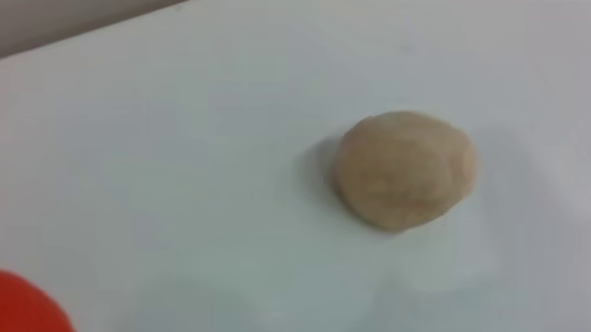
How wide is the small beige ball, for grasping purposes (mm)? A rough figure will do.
~64mm.
